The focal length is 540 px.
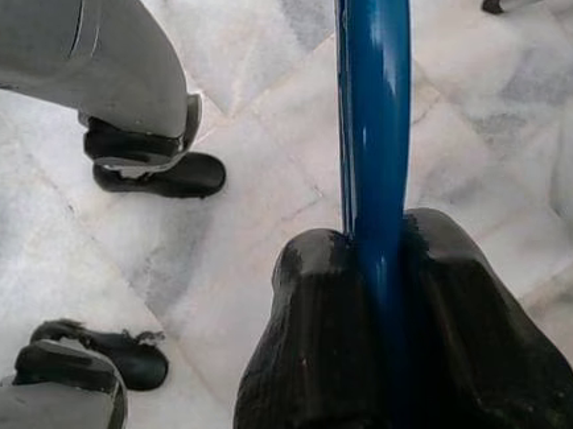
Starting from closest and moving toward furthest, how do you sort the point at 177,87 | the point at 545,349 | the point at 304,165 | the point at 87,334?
the point at 545,349, the point at 177,87, the point at 87,334, the point at 304,165

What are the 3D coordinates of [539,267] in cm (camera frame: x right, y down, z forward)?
(41.6, 8.7, 85.6)

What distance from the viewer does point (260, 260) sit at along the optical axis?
0.799 metres

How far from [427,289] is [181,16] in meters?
0.869

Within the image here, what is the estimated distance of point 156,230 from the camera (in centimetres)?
79.2

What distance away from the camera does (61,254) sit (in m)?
0.776

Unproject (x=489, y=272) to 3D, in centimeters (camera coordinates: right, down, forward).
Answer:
(2.8, 0.8, 7.2)

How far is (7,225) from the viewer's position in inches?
30.68

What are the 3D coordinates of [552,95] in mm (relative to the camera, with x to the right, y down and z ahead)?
(460, -205, 907)

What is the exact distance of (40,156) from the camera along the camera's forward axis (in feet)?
2.626

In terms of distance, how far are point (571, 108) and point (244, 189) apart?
0.581 m

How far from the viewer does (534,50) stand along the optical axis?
918 millimetres

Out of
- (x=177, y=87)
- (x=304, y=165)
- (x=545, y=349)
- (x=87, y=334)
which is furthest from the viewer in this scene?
(x=304, y=165)

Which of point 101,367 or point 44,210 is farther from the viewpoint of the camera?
point 44,210

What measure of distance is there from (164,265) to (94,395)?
38.6cm

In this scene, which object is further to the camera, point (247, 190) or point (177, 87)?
point (247, 190)

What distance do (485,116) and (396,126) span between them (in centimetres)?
88.5

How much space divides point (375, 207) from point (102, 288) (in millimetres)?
753

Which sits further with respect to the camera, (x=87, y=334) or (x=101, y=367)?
(x=87, y=334)

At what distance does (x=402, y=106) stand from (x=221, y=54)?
0.817 meters

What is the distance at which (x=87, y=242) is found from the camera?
78.2 centimetres

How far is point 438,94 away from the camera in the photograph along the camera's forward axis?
2.905 feet

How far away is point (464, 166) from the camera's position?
86.9 centimetres
